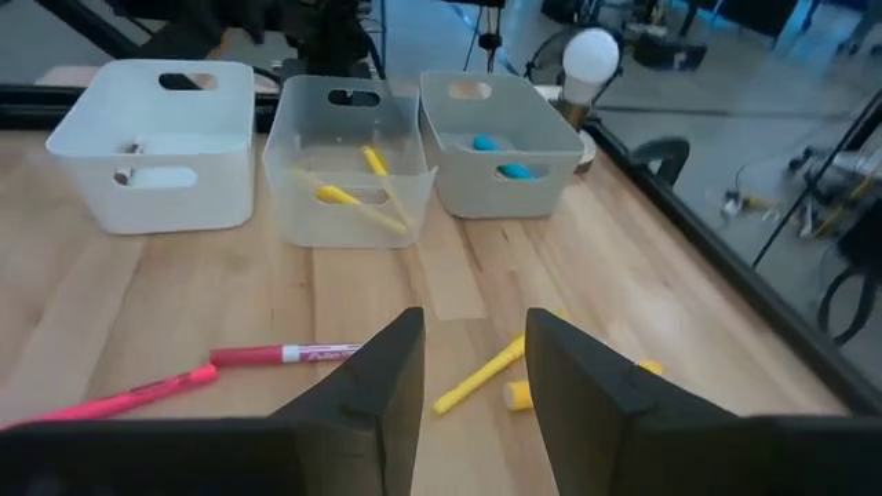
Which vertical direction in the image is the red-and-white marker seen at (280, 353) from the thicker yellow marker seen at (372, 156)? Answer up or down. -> down
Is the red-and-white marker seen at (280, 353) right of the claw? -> nope
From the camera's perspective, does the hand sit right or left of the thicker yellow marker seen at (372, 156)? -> right
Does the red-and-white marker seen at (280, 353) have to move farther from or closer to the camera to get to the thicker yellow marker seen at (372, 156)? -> farther
